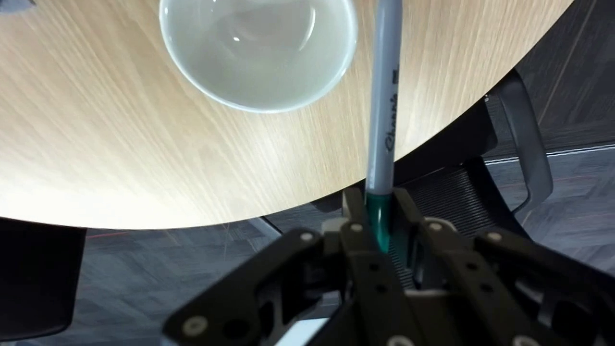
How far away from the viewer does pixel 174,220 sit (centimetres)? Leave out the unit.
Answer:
53.3
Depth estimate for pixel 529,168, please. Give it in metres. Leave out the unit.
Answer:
0.637
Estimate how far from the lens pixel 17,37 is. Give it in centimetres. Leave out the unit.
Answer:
29.6
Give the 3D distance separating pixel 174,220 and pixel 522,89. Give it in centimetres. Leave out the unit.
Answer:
55.9
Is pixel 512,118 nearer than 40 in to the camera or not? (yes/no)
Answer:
Yes.
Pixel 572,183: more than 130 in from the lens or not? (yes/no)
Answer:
No.
